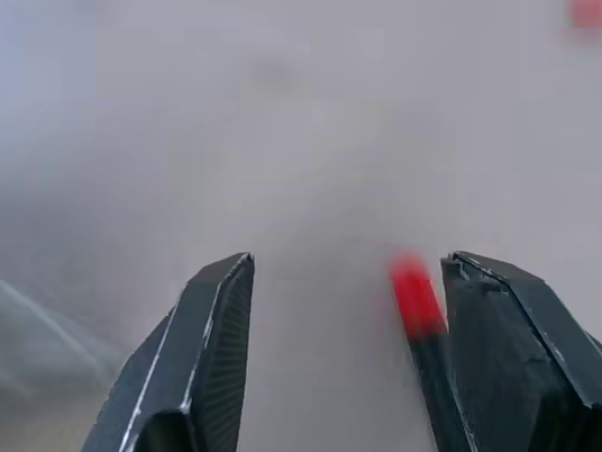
- the surface at 234,398 depth (from camera) (cm): 7.5
- range the surface at 234,445 to the surface at 110,418 (cm): 2.4
- the surface at 540,301 distance from lens (cm): 6.8
- the surface at 501,291 distance from viewpoint (cm): 7.3
- Euclidean the surface at 234,449–the surface at 549,330 (cm): 5.4
- lens-to-surface at 234,449 distance (cm): 7.5
